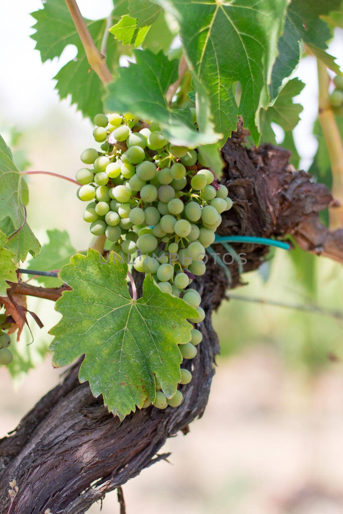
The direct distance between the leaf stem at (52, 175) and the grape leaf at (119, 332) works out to 15 cm.
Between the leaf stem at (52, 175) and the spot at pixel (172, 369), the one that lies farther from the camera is the leaf stem at (52, 175).
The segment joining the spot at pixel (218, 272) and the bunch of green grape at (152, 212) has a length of 17 cm.
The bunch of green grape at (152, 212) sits 41 cm from the camera.
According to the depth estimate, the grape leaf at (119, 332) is 42 cm from the camera.
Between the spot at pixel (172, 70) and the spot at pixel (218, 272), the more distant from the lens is the spot at pixel (218, 272).
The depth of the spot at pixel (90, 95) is 63 cm.
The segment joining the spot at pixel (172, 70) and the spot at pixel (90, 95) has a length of 25 cm.
